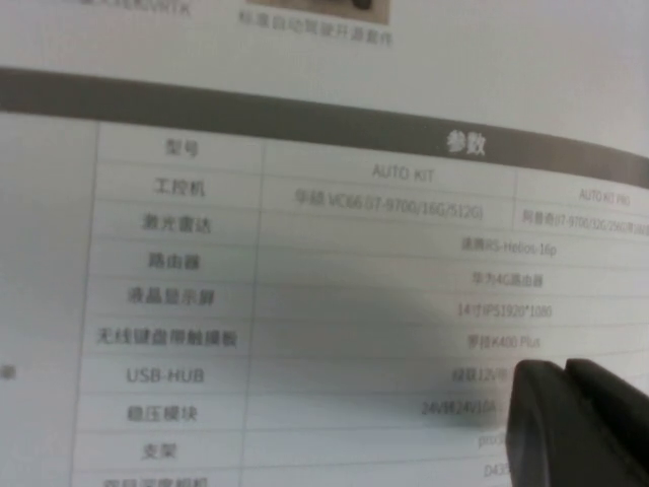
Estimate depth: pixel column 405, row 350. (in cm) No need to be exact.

13 cm

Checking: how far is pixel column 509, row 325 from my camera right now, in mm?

136 mm

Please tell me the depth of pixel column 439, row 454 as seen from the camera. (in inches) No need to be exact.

5 in

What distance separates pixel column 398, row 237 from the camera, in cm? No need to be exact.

13 cm

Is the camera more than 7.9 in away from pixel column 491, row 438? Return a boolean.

false

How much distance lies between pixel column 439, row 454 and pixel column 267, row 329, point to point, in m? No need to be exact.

0.05 m

